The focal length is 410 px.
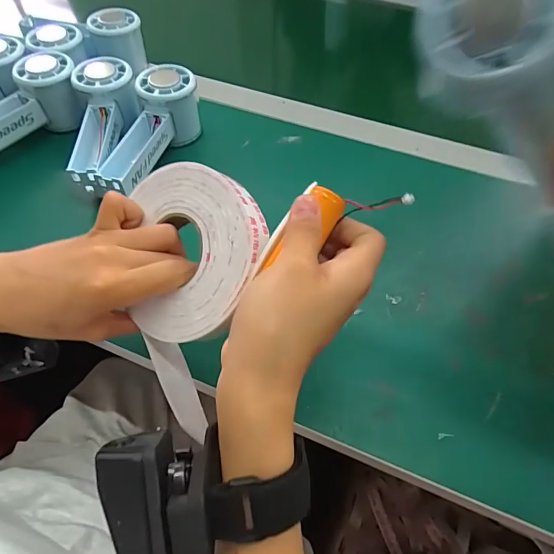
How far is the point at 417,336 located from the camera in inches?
12.03

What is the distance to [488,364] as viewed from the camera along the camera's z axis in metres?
0.294

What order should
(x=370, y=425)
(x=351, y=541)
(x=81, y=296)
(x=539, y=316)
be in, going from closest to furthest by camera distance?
(x=81, y=296) < (x=370, y=425) < (x=539, y=316) < (x=351, y=541)

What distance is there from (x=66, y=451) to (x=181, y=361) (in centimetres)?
20.7

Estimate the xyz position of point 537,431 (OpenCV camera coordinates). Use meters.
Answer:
(0.172, 0.102, 0.269)

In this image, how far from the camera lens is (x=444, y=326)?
1.017ft

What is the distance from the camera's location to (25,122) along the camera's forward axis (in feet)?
1.324

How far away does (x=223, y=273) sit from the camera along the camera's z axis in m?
0.228

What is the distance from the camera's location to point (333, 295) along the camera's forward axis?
184 millimetres

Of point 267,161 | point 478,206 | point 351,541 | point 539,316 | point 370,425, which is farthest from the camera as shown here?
point 351,541

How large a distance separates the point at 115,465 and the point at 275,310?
8.9 cm

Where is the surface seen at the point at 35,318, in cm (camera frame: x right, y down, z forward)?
(-13.3, 2.3, 22.4)

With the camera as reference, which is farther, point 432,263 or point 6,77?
point 6,77

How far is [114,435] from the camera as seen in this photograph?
39.6 cm

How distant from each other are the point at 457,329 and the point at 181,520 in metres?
0.238

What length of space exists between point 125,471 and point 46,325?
0.107 metres

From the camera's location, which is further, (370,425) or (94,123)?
(94,123)

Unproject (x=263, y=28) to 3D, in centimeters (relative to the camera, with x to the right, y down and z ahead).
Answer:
(-2.8, -51.3, 84.1)

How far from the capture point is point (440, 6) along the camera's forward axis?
0.174m

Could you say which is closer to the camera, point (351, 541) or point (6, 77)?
point (6, 77)

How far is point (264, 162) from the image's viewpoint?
1.419 feet

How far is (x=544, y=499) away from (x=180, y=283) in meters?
0.261

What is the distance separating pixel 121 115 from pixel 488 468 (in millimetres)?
434
